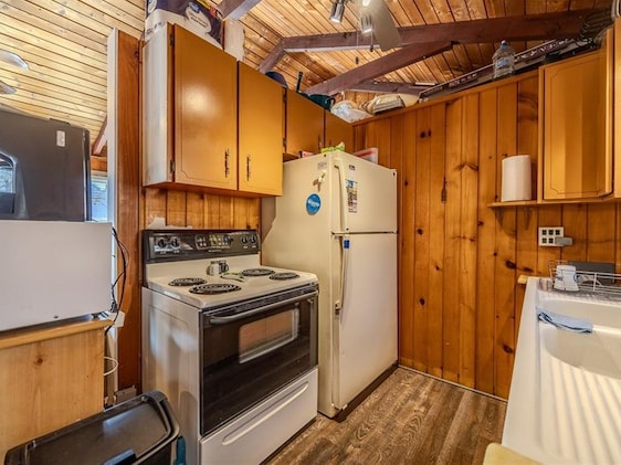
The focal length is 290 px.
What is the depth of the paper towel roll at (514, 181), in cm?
185.6
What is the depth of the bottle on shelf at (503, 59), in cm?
203.9
